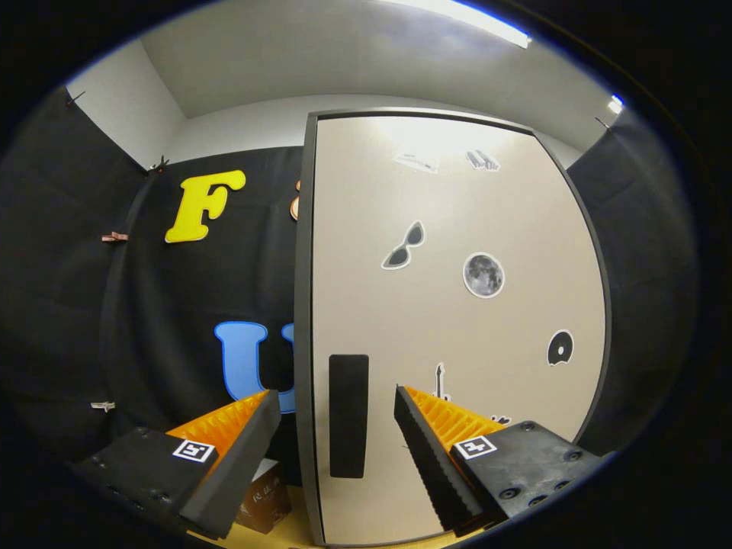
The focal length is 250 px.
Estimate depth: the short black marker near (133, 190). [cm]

not found

Is the dark handle near (349, 415) at a shallower depth than point (276, 403)? Reply YES or NO.

NO

Need depth of point (286, 354) from the camera. [cm]

59.0 centimeters

Any idea how far point (481, 187) is from point (335, 279) (cm)?

19.6 centimeters

